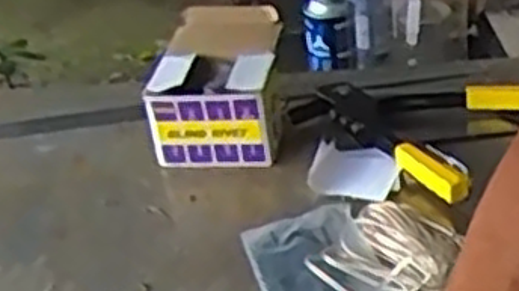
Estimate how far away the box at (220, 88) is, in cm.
97.0
